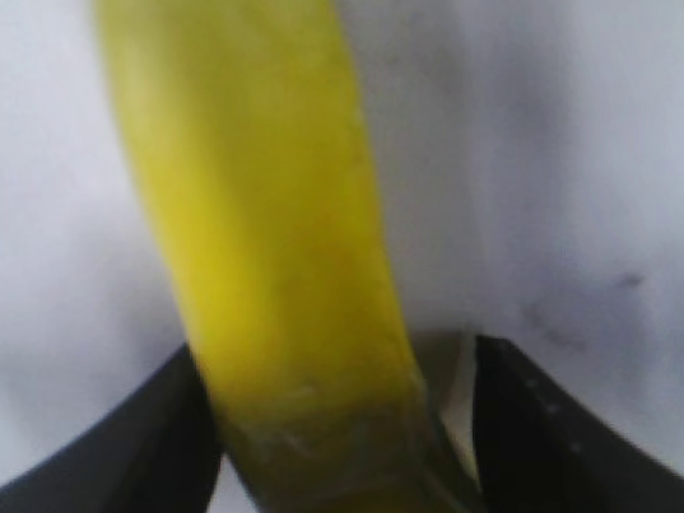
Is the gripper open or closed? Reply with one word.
Open
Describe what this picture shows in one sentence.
A long, yellow, banana-like object lies against a pale, slightly purplish background, with dark gripper fingers at the bottom on either side of it.
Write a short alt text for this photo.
A blurry close-up of a long yellow object between two dark gripper fingers.
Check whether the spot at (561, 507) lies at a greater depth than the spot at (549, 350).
no
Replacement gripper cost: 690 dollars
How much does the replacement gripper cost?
690 dollars
